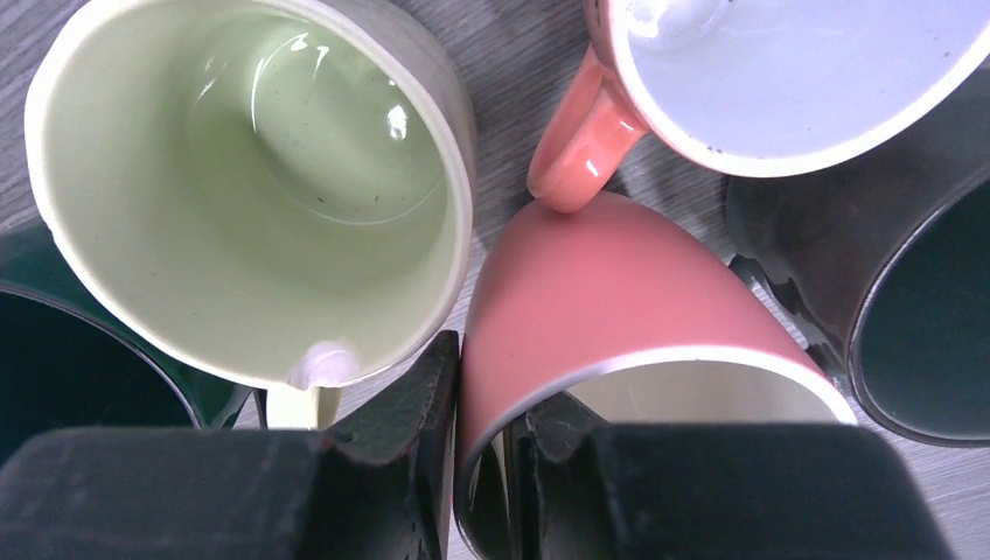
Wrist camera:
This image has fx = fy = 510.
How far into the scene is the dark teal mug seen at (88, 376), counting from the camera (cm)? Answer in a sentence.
It's roughly 18.4 centimetres from the lens.
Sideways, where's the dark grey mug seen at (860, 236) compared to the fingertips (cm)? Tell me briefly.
About 8.9 centimetres right.
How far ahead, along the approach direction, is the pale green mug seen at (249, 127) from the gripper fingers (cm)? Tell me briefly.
Still 6.8 centimetres.
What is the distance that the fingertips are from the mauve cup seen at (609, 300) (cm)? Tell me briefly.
Roughly 6.1 centimetres.
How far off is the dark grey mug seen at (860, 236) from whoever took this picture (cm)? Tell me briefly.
Roughly 11.5 centimetres from the viewpoint.
